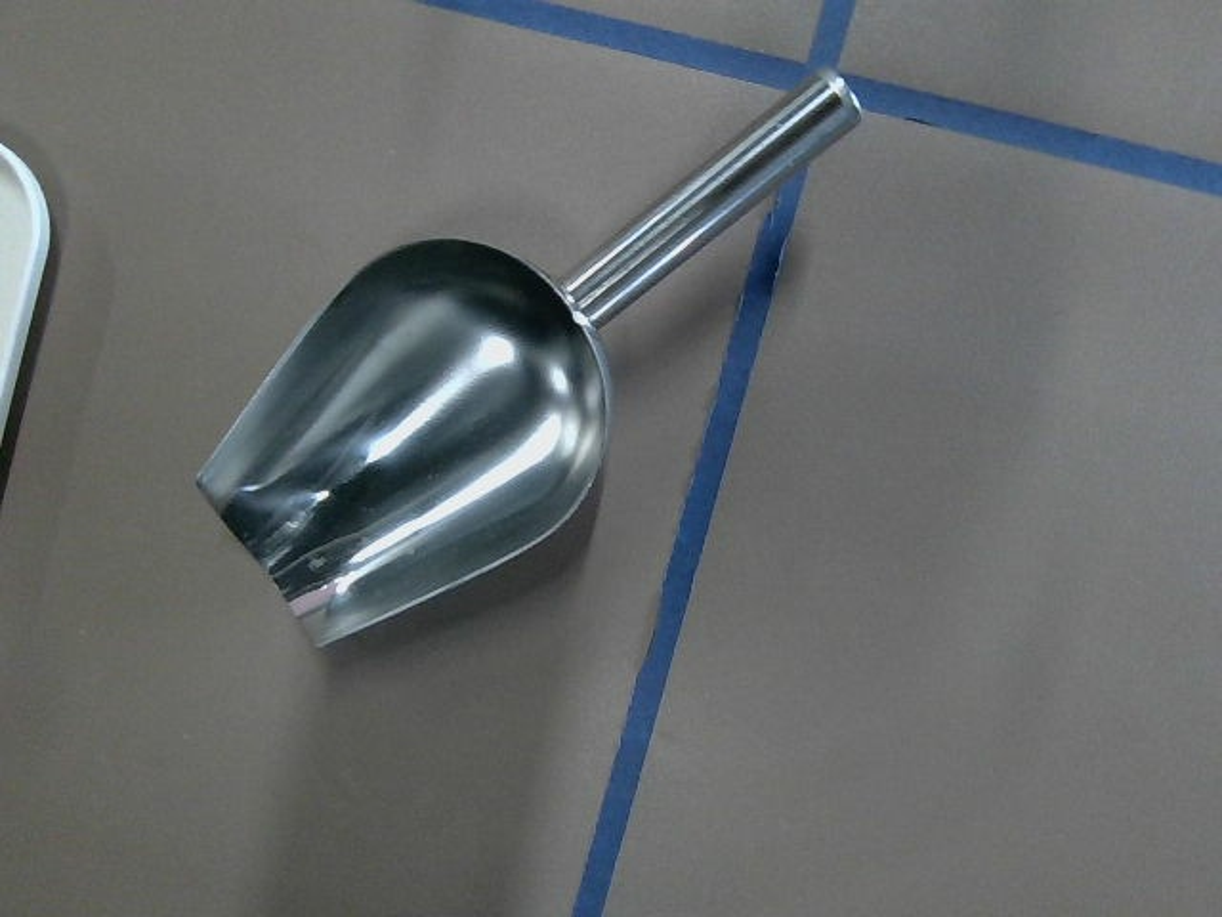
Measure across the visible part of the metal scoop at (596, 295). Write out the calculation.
True size: about 23.2 cm
Opposite edges: (252, 555), (854, 101)
Apparent size = sqrt((854 - 252)^2 + (555 - 101)^2) = 754 px
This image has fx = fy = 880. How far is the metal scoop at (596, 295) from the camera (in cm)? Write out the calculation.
Depth = focal length * true size / apparent size = 880 * 23.2 / 754 = 27.1 cm
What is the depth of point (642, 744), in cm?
30.4
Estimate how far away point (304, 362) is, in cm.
27.4
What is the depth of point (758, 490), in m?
0.298
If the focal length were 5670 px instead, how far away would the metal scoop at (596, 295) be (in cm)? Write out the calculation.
Depth = focal length * true size / apparent size = 5670 * 23.2 / 754 = 174.5 cm
